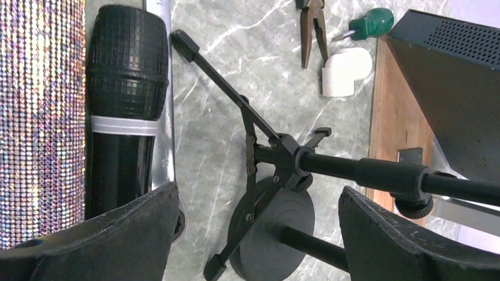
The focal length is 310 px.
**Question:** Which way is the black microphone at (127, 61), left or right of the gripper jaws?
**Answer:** left

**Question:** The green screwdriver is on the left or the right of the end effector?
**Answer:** right

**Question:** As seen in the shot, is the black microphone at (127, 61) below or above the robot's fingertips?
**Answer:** above

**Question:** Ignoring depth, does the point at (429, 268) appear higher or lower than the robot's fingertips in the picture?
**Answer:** lower

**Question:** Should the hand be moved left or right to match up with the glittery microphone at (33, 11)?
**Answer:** left

